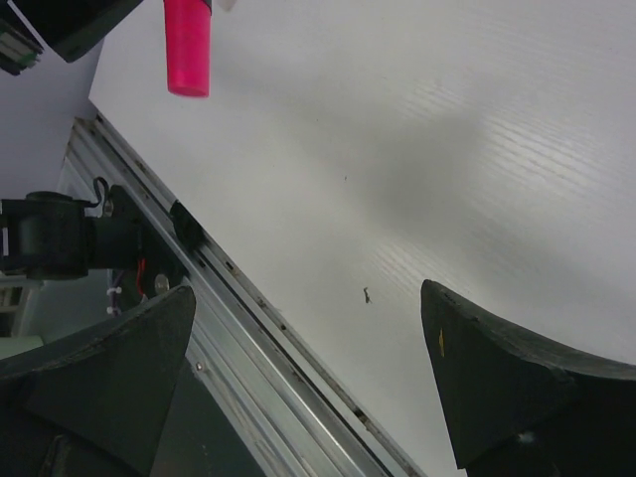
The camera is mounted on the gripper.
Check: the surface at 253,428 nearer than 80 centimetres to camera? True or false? True
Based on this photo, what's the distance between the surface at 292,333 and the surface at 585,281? The direct distance between the surface at 292,333 and the surface at 585,281 works out to 21.7 centimetres.
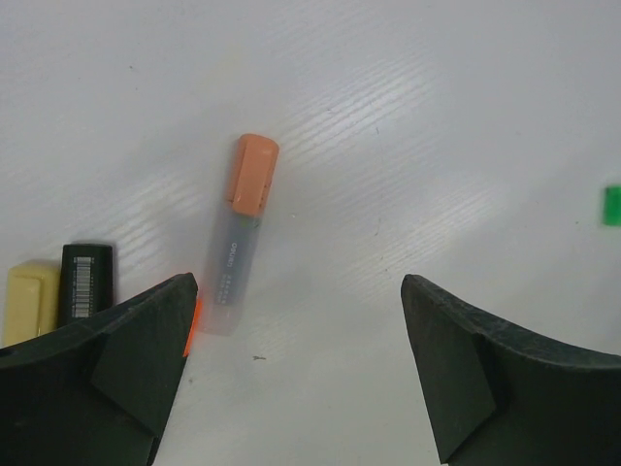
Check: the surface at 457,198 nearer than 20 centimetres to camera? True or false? False
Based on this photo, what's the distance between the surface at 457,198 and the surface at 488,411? The direct distance between the surface at 457,198 and the surface at 488,411 works out to 20.3 centimetres.
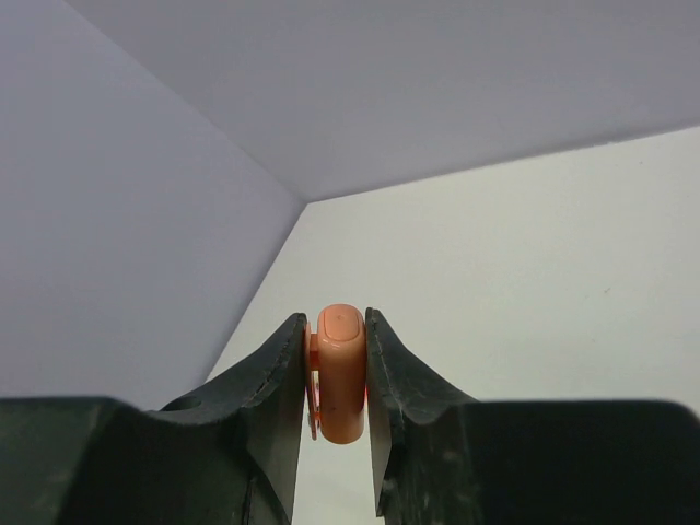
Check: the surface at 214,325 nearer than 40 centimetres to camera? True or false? False
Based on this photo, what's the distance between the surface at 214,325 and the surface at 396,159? The direct distance between the surface at 214,325 and the surface at 396,159 works out to 46.2 centimetres.
